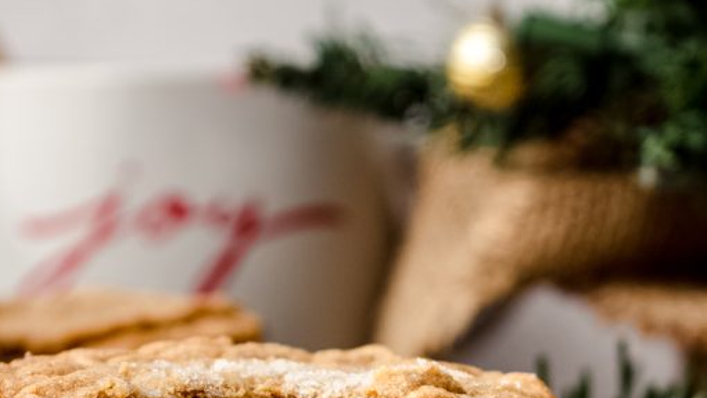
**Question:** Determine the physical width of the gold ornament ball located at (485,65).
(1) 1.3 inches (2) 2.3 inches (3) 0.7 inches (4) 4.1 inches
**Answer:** (3)

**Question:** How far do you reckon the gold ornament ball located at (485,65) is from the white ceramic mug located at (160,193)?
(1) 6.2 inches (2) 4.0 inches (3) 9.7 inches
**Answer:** (2)

